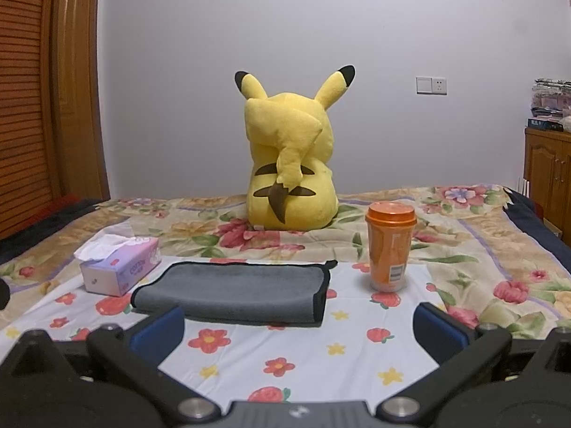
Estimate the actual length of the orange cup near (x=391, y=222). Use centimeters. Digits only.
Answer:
14.4
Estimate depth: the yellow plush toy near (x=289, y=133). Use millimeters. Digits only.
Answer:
795
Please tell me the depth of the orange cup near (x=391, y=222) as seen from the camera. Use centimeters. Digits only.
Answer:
49.8
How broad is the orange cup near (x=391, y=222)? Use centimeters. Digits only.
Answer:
6.5
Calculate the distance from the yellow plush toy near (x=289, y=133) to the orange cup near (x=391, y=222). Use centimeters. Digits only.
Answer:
39.7
